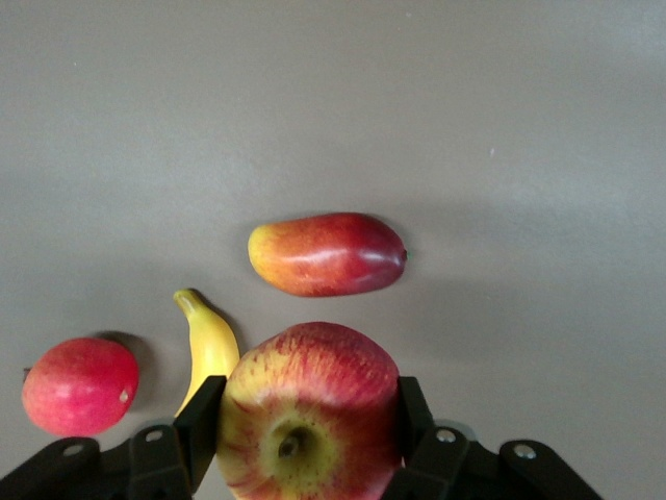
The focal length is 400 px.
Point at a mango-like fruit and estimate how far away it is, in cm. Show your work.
Location: (328, 254)
Opposite edges: (251, 262), (405, 248)
Apparent size = sqrt((405 - 251)**2 + (262 - 248)**2) = 155 px
True size ~ 11.8 cm
Depth = focal length * true size / apparent size = 400 * 11.8 / 155 = 30.5 cm
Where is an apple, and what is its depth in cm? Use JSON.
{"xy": [308, 411], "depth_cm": 13.2}
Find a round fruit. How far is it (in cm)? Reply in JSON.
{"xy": [79, 384], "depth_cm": 29.7}
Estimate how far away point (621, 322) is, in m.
0.352
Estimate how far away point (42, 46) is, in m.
0.328
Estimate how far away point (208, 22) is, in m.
0.324
